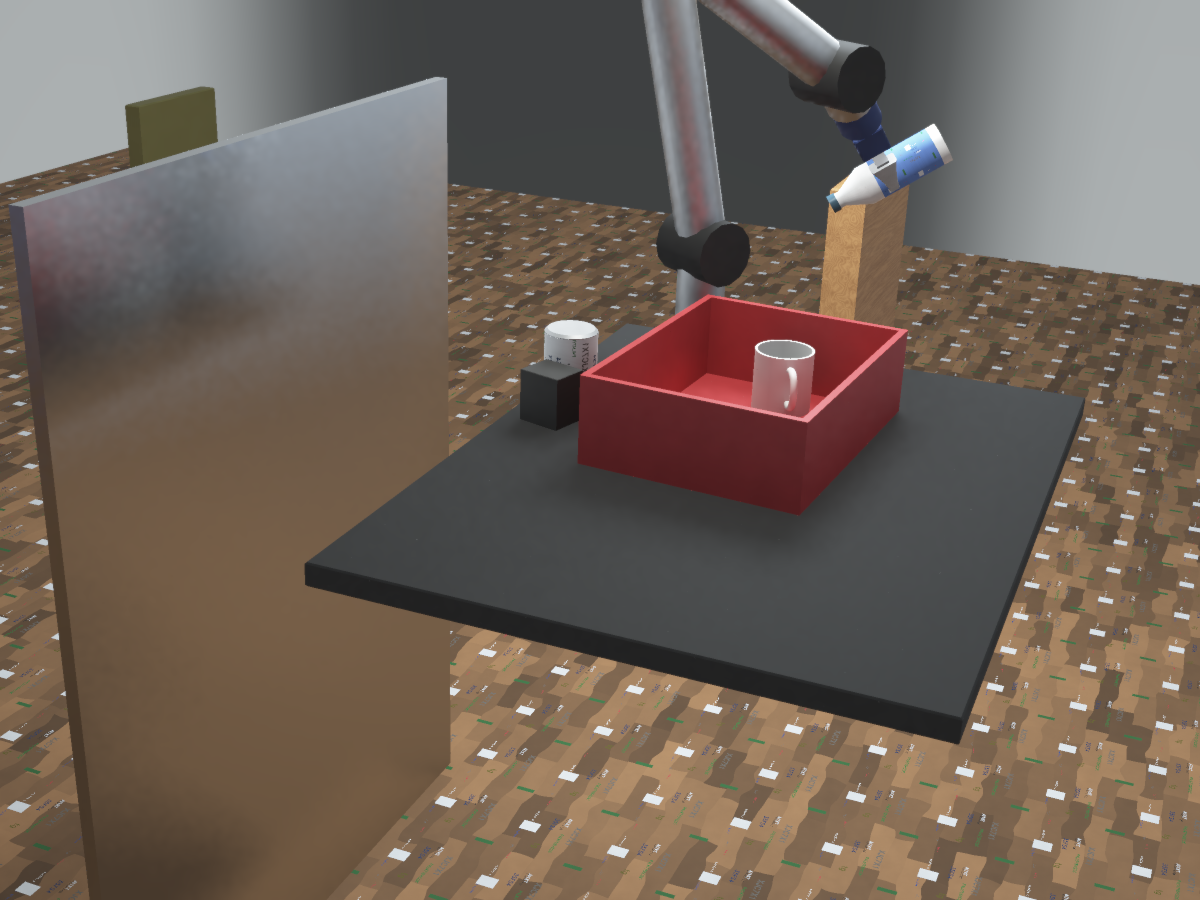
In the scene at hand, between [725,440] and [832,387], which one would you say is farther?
[832,387]

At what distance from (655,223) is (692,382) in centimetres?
465.9

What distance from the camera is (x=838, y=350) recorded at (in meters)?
2.195

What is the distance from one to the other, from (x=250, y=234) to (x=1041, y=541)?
255.6cm

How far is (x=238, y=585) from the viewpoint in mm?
2204

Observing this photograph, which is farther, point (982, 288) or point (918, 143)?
point (982, 288)

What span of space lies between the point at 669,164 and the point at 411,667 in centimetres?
104.9

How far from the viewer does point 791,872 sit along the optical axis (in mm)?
2736

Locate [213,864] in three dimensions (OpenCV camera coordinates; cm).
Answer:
(-56.4, 60.5, 227.6)

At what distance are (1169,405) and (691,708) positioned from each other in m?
2.464

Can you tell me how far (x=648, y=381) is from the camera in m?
2.114

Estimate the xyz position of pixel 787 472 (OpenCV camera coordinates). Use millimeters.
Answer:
(223, 27, 1852)

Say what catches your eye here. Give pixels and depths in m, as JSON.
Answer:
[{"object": "mug", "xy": [783, 377], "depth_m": 2.123}]

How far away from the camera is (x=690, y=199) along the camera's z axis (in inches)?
88.97

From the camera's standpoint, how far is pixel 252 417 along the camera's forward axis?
2.160m

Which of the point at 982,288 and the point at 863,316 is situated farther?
the point at 982,288

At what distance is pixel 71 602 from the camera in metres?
1.871

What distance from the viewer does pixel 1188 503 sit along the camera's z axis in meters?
4.252
